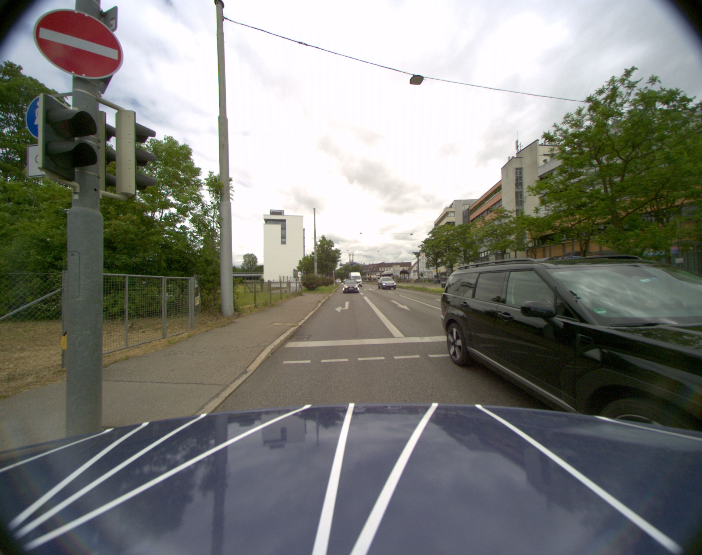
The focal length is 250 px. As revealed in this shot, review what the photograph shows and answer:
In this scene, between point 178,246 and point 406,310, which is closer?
point 178,246

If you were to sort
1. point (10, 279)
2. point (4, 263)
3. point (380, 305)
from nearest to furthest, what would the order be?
point (4, 263) < point (10, 279) < point (380, 305)

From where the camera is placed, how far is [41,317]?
7.13 m

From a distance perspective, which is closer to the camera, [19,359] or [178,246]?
[19,359]

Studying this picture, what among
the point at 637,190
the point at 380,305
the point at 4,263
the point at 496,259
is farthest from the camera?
the point at 496,259

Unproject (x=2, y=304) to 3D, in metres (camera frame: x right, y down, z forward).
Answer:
(-9.32, 0.65, 6.56)

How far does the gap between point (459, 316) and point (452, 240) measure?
4927 centimetres

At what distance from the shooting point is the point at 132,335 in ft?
22.3

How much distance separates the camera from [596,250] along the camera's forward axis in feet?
24.2

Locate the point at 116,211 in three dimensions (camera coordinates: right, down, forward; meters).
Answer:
(-2.27, -0.66, 2.37)

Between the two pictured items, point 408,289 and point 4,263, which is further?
point 408,289

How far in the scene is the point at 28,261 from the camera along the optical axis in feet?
23.1

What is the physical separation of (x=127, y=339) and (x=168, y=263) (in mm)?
2770

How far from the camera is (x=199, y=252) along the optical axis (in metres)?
8.99

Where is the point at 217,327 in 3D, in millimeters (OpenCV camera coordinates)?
(-4335, 1510, 7905)

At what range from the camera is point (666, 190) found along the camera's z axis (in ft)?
23.7

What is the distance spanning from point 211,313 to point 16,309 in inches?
185

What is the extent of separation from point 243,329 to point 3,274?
5.94 meters

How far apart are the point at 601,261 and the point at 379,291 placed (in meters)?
27.9

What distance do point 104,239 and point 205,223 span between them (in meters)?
2.84

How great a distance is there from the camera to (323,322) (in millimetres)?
9597

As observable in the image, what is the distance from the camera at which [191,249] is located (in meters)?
8.68

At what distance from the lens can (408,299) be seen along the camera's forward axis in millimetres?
18237
